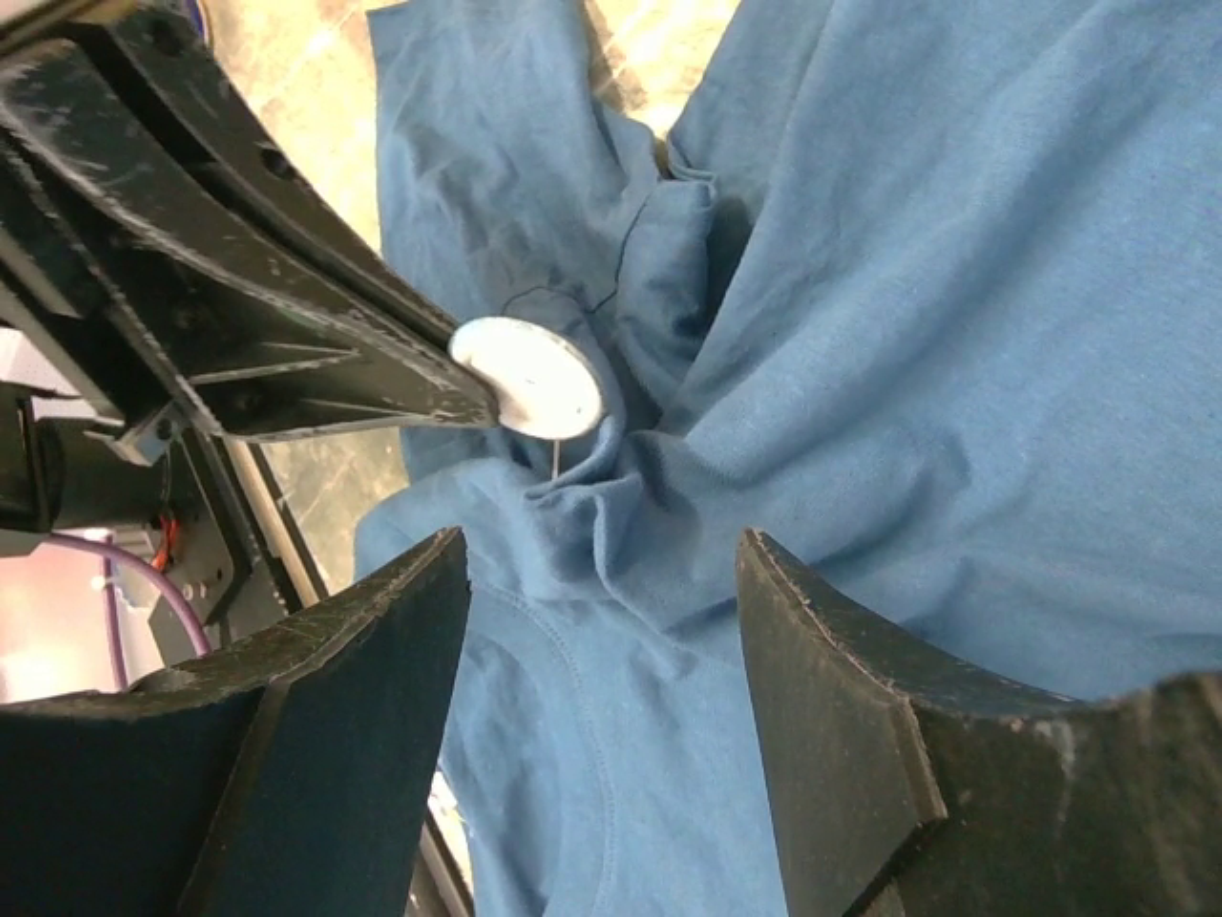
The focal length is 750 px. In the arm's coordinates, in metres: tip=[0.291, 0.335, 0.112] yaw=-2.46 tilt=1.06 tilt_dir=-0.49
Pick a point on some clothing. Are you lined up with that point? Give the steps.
Clothing: at (902, 329)
Spot straight below the gripper: (791, 532)
Offset right in the picture ~ 0.039 m
Offset up in the picture ~ 0.052 m
Picture right, in the arm's axes = (cos(yaw), sin(yaw)) = (cos(-2.46), sin(-2.46)) = (-0.777, -0.630)
Picture up, in the arm's axes = (-sin(yaw), cos(yaw)) = (0.630, -0.777)
Move = offset right * picture right + offset up * picture up = 0.039 * (-0.777, -0.630) + 0.052 * (0.630, -0.777) = (0.002, -0.065) m
New position = tip + move = (0.291, 0.335) + (0.002, -0.065) = (0.293, 0.270) m
Distance to move = sqrt(0.002**2 + (-0.065)**2) = 0.065 m
Lined up (within 0.02 m)? 0.065 >= 0.02, so no
